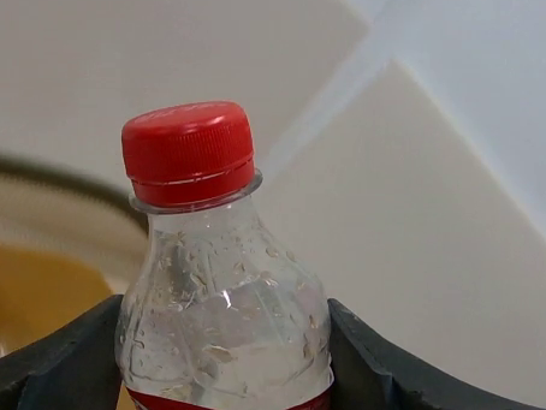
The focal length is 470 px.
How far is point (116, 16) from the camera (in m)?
0.57
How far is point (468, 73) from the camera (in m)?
0.61
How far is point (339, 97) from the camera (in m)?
0.72
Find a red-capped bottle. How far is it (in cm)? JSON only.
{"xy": [224, 334], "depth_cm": 10.8}
